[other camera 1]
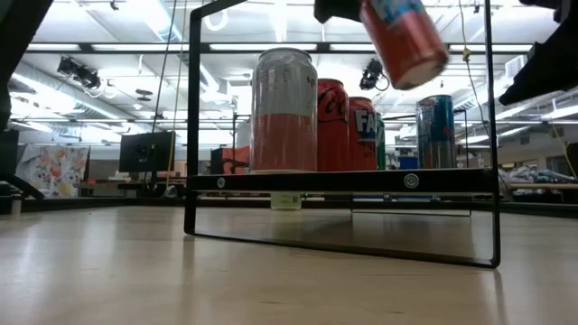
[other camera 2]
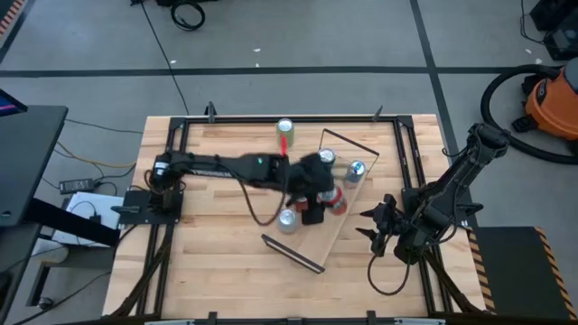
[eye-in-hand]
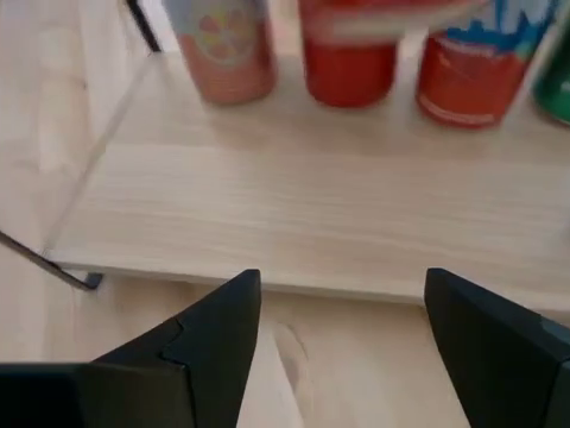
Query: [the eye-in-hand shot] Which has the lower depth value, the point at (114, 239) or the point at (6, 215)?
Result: The point at (114, 239).
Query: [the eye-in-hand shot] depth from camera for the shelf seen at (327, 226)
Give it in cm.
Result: 22.1 cm.
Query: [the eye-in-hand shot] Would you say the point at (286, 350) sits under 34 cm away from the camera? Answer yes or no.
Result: Yes.
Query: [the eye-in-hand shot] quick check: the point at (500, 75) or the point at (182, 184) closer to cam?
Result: The point at (500, 75).
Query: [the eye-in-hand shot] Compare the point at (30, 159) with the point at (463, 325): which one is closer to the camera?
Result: The point at (463, 325).
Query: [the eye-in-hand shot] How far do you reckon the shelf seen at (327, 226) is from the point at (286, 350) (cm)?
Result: 7.7 cm.
